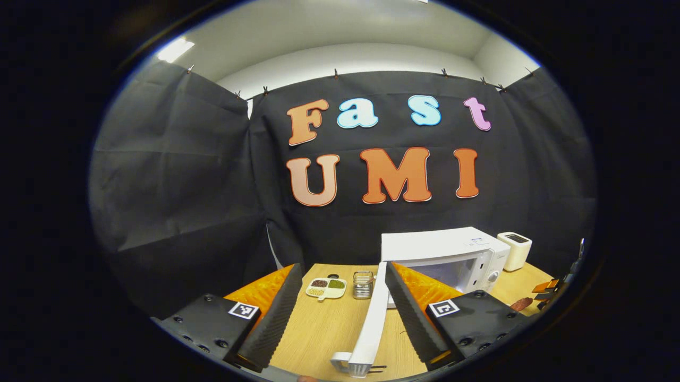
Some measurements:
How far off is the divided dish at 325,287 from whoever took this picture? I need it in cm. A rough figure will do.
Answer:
Roughly 63cm
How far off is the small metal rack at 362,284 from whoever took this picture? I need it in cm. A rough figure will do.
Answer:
Roughly 57cm
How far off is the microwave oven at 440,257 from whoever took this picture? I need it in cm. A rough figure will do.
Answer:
Roughly 38cm
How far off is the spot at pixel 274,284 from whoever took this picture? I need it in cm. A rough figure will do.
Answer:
Roughly 10cm
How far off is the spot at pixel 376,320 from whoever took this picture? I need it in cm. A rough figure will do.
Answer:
Roughly 19cm
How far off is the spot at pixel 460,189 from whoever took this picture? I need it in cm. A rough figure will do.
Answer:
Roughly 76cm
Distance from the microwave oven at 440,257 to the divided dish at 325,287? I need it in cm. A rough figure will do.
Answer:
Roughly 49cm
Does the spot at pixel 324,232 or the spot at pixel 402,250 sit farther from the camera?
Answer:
The spot at pixel 324,232
